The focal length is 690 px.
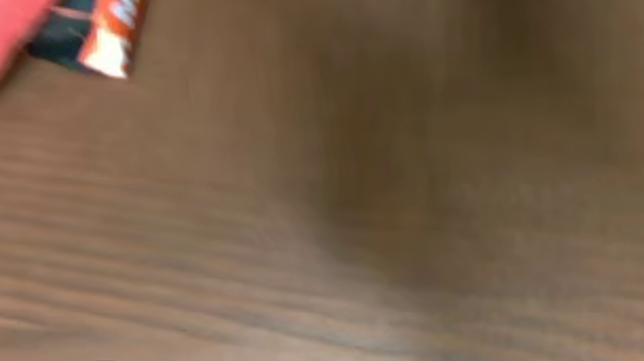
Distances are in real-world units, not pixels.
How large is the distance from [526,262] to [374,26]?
4.41 inches

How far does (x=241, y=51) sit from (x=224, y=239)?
0.075 metres

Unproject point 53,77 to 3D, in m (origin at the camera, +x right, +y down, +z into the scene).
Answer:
(-0.103, -0.041, 0.293)

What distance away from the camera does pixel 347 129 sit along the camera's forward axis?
0.273 meters

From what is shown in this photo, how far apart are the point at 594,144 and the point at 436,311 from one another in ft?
0.296

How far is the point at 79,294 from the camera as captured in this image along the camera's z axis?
279mm

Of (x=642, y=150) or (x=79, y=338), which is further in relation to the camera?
(x=79, y=338)

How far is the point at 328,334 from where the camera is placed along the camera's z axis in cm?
26.3

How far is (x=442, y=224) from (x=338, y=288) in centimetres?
4.6

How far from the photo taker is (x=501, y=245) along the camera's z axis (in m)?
0.258

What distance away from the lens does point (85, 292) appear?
0.279 metres

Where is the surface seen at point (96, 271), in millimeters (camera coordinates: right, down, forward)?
(-82, 34, 279)

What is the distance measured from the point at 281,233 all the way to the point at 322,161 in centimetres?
3.1

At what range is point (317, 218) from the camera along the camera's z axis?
0.885 ft

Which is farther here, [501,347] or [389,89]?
[389,89]

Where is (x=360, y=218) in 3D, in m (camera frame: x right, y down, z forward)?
(0.015, 0.014, 0.267)

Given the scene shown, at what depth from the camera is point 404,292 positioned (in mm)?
261

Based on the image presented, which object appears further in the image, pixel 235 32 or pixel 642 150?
pixel 235 32

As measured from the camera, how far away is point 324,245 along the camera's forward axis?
26.8 centimetres

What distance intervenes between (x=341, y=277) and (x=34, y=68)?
0.147m

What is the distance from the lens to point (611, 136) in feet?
0.842
